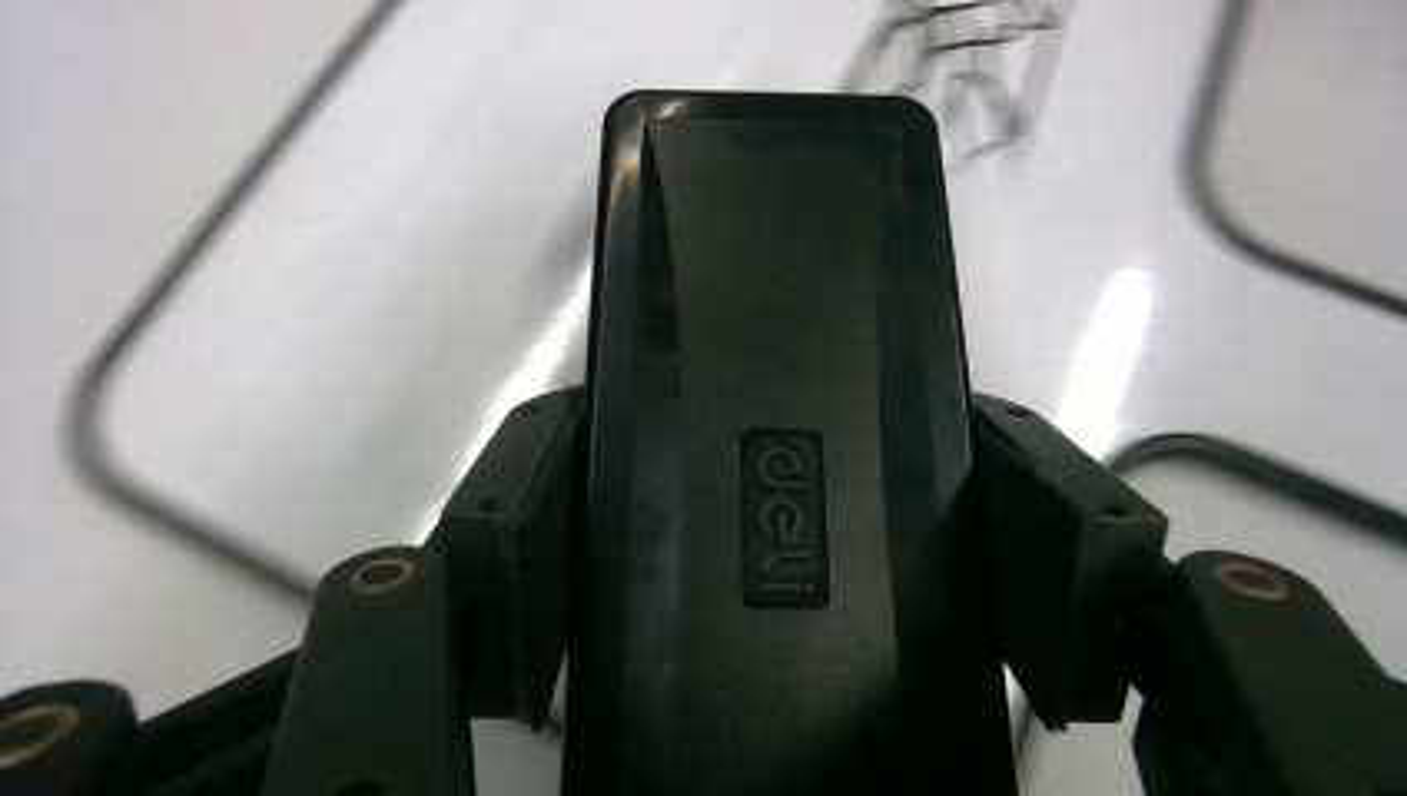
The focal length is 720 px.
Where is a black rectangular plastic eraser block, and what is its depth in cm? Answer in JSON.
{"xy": [784, 661], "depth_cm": 7.0}
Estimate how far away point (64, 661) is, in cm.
11.0
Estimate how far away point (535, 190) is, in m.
0.134
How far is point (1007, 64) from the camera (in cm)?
14.2
